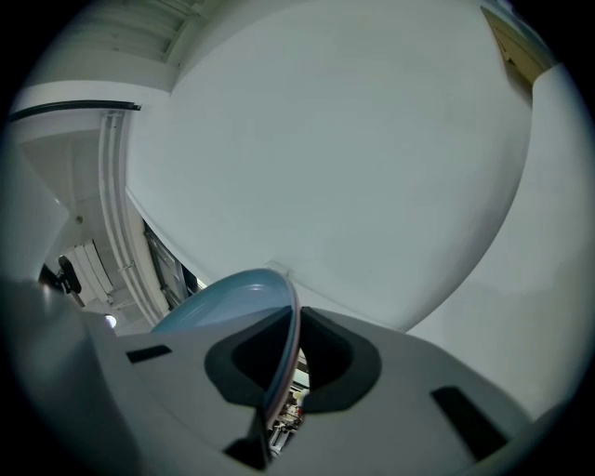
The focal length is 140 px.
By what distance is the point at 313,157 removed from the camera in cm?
36.5

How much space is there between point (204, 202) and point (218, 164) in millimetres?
208

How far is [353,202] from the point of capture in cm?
36.5

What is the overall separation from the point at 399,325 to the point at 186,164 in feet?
4.01

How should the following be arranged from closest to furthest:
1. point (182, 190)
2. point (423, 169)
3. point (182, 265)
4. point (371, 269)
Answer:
point (423, 169) < point (371, 269) < point (182, 190) < point (182, 265)

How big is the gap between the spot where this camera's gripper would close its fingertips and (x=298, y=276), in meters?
0.41

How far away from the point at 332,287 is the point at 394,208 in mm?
320

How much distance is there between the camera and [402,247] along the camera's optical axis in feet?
1.14

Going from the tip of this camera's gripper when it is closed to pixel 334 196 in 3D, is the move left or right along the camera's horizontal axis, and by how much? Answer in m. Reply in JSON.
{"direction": "right", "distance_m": 0.098}

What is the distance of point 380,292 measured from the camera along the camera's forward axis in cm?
40.9

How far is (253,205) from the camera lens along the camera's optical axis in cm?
48.7

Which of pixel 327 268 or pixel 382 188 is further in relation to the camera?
pixel 327 268

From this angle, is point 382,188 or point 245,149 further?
point 245,149

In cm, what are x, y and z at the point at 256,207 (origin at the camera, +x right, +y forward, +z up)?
(-16.4, 48.6, 11.4)

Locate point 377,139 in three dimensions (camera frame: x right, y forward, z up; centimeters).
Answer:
(19.6, 29.1, 25.6)

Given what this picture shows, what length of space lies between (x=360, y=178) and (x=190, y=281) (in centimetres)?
222.3

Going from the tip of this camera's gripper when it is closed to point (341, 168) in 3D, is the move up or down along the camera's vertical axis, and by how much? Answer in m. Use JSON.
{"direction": "up", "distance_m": 0.244}

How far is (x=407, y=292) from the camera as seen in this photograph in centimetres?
37.4

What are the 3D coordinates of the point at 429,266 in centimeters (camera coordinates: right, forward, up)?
(37.6, 32.8, -8.0)

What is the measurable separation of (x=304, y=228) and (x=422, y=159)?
0.39 m

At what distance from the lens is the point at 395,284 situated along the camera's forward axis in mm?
384

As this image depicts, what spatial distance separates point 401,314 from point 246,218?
669mm

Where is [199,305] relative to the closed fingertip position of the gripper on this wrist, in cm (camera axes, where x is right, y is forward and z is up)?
(-14.4, 6.3, -4.5)

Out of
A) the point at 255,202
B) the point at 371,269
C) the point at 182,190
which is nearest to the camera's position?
the point at 371,269

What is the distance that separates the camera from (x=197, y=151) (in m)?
0.51

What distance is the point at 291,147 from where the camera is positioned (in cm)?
37.6

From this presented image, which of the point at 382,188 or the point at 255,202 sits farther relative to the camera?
the point at 255,202
